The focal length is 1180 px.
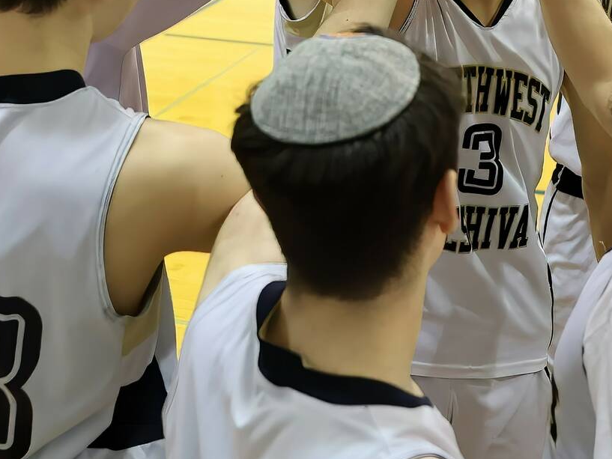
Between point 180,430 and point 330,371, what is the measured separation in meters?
0.26

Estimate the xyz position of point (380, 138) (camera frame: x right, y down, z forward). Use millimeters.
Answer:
(84, -103, 1324)

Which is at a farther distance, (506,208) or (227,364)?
(506,208)

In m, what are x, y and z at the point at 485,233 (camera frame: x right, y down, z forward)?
(0.43, 0.01, 2.84)

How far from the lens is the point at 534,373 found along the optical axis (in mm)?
2968

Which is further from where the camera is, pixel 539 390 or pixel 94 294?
pixel 539 390

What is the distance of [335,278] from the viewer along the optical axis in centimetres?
139

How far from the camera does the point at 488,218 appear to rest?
283 centimetres

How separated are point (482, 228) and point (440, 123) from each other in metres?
1.52

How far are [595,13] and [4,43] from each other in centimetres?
111

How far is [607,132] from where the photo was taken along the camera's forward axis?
2358 millimetres

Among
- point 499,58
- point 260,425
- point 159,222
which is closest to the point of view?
point 260,425

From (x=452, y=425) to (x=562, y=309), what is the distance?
3.33ft

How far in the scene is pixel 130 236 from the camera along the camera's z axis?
1.74 m

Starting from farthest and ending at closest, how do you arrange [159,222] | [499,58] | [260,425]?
[499,58] → [159,222] → [260,425]

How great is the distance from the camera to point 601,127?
8.30 feet

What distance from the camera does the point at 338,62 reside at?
4.46ft

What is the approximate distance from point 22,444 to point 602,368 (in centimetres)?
87

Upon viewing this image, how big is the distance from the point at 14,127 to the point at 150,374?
46 centimetres

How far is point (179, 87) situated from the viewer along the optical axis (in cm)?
764

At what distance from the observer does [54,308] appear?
1.76 meters

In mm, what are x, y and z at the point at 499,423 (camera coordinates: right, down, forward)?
(480, 481, 2928)

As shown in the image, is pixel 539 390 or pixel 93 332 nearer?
pixel 93 332
